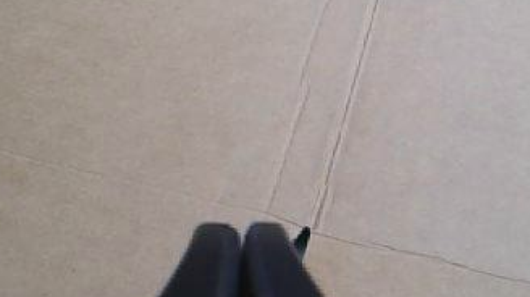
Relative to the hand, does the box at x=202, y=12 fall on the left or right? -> left
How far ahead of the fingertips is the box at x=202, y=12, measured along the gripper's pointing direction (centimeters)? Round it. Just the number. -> 24
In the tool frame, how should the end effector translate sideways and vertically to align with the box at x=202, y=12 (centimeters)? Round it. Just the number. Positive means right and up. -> [-1, -3]
